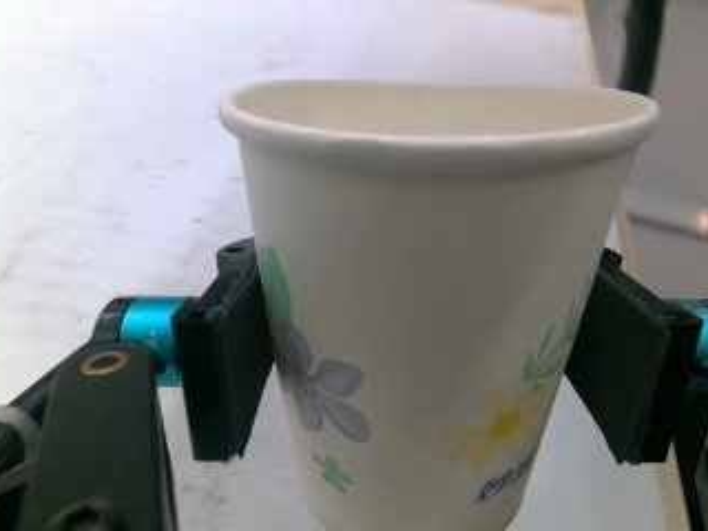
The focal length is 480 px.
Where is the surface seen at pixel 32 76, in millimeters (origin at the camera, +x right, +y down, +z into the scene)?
(-196, -115, 297)

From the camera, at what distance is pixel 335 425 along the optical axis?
0.267 ft

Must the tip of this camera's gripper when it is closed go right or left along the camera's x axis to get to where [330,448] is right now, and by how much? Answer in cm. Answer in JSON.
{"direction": "left", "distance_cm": 1.8}

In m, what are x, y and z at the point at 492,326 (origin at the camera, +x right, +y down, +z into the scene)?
(0.020, 0.009, 0.067)

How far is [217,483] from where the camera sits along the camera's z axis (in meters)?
0.156

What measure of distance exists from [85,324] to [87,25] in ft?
0.844

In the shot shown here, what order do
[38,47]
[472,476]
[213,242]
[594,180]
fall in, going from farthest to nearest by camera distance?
1. [38,47]
2. [213,242]
3. [472,476]
4. [594,180]

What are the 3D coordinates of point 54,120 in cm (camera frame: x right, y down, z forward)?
(-16.6, -8.0, 27.0)

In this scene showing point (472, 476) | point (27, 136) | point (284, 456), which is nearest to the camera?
point (472, 476)

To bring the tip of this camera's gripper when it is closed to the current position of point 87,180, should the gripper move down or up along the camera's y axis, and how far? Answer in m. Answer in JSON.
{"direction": "up", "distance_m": 0.044}

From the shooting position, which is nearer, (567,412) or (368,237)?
(368,237)

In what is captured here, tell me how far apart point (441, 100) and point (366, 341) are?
58mm

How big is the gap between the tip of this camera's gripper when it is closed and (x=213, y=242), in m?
0.134

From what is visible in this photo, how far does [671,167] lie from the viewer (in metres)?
1.344

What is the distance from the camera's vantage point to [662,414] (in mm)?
72

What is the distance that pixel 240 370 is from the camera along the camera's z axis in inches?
3.17

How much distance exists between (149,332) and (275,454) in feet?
0.324

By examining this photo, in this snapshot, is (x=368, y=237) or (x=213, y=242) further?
(x=213, y=242)

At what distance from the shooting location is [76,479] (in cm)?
5.0

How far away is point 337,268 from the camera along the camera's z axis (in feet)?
0.217

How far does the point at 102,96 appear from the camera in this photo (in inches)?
11.32

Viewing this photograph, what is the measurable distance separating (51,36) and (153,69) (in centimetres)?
8.4

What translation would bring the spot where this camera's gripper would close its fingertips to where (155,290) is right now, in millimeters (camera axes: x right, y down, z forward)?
(-96, 9, 90)

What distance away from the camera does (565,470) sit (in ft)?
0.533

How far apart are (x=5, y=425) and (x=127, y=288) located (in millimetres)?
148

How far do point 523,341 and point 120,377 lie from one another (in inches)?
2.24

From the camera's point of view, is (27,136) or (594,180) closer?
(594,180)
